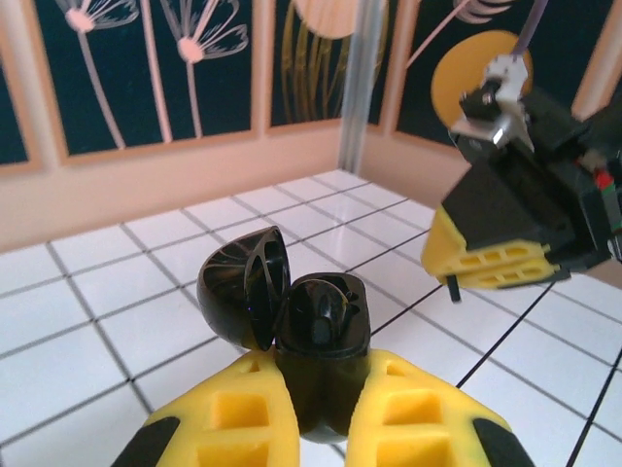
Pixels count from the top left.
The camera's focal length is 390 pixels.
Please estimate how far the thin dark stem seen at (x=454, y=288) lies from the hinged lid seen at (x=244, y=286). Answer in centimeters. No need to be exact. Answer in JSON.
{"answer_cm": 19}
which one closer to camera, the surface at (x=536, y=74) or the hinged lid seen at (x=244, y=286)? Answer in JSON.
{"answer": "hinged lid seen at (x=244, y=286)"}
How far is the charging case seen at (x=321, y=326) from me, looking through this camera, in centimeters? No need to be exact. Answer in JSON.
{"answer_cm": 8}
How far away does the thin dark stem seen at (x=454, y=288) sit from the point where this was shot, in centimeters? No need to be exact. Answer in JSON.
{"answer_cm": 23}
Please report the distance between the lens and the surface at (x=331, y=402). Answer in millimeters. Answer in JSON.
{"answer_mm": 78}
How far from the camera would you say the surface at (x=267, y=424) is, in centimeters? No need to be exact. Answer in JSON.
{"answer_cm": 6}
